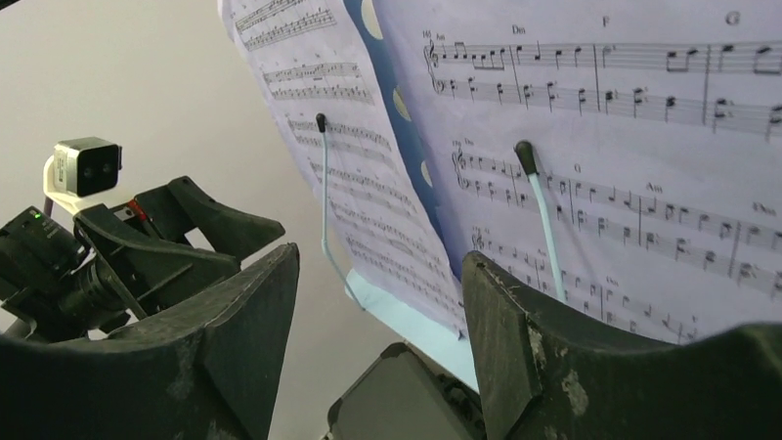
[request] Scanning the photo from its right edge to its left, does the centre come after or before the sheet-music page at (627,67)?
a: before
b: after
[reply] b
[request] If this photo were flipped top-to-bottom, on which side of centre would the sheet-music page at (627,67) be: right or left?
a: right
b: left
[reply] a
